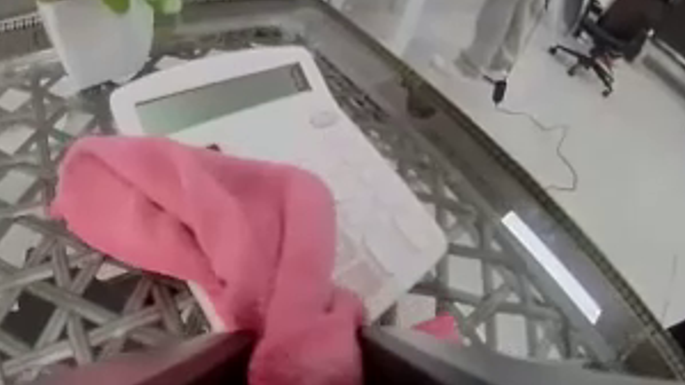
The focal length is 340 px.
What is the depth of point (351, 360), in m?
0.09
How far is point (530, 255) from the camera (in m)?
0.20
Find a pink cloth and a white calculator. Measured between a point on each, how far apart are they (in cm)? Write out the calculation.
Pink cloth: at (239, 228), depth ~ 11.2 cm
White calculator: at (260, 101), depth ~ 18.1 cm
Difference in the image plane ~ 5.4 cm
Depth difference = 18.1 - 11.2 = 6.9 cm
Distance = sqrt(difference in the image plane**2 + depth difference**2) = sqrt(5.4**2 + 6.9**2) = 8.8 cm
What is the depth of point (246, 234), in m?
0.11
